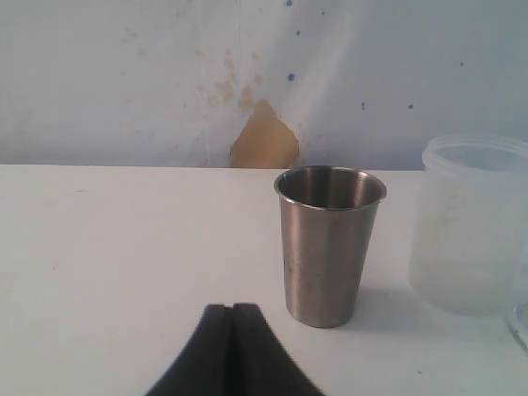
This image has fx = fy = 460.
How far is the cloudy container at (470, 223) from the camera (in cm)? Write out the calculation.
Actual size: about 15.9 cm
Opposite edges: (468, 136), (468, 315)
Apparent size = 315 - 136 = 179 px
Depth = focal length * actual size / apparent size = 460 * 15.9 / 179 = 40.9 cm
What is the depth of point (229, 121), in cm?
72.0
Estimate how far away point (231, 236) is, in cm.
54.5
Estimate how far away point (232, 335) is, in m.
0.097
